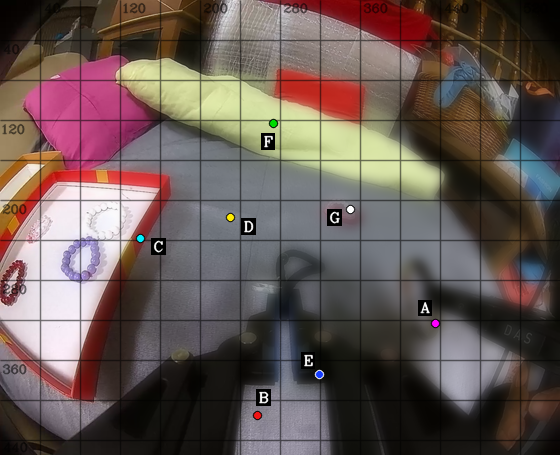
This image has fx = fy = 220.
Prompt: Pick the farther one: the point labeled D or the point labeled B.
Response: The point labeled D.

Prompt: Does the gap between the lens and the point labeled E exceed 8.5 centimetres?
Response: No.

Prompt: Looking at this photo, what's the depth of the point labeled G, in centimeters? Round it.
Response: 33 centimetres.

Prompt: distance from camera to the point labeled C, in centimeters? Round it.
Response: 18 centimetres.

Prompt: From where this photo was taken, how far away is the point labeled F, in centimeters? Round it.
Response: 38 centimetres.

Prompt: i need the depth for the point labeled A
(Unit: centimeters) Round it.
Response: 13 centimetres.

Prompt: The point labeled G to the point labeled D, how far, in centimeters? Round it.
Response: 19 centimetres.

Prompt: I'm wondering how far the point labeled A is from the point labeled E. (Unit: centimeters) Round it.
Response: 13 centimetres.

